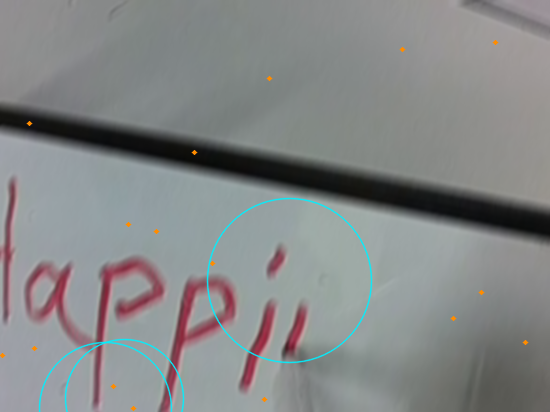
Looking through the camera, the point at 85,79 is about 0.505 m away.
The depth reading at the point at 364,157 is 0.423 m.
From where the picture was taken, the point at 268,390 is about 0.151 m away.
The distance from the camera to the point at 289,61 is 0.501 m.
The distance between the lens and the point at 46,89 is 0.502 m.
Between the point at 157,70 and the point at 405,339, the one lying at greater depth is the point at 157,70.
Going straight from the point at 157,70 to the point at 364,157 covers 0.190 m.
